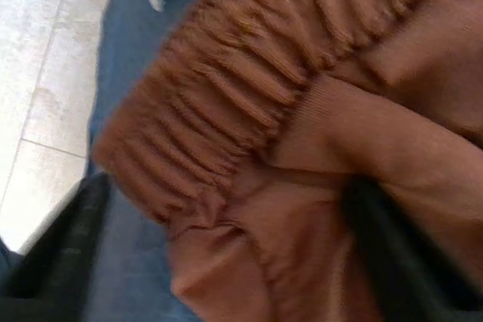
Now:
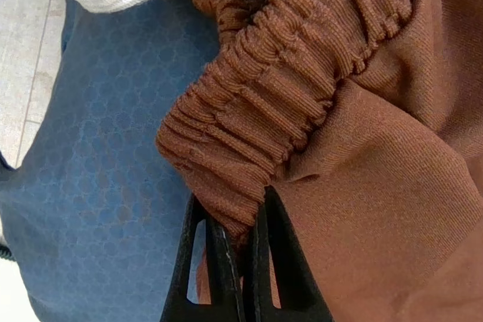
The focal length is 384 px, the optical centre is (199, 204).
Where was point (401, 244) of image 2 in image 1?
out of view
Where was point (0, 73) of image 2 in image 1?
out of view
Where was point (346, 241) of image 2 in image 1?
out of view
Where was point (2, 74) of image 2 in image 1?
out of view
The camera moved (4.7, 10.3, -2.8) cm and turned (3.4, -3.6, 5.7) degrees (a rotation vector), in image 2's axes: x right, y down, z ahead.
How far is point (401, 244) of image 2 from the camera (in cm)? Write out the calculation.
In image 1: out of view, so can't triangulate
Depth by eye ≈ 14.3 cm
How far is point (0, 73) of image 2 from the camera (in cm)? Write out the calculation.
In image 1: out of view, so can't triangulate
Depth by eye ≈ 63.1 cm
